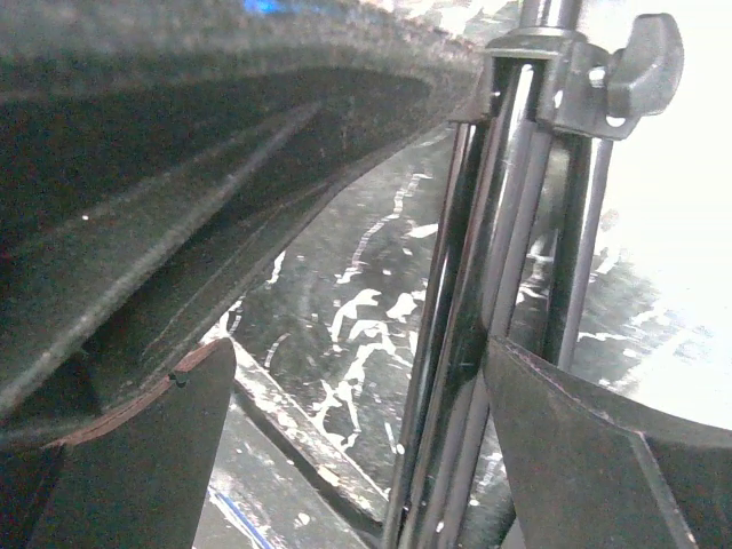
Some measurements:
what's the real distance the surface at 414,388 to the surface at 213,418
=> Measured point to point, the surface at 414,388 and the surface at 213,418 are 0.083 m apart.
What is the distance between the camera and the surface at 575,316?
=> The camera depth at the surface at 575,316 is 0.153 m.
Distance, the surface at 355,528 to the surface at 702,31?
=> The distance from the surface at 355,528 to the surface at 702,31 is 0.268 m.
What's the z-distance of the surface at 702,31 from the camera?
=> From where the picture was taken, the surface at 702,31 is about 0.140 m away.
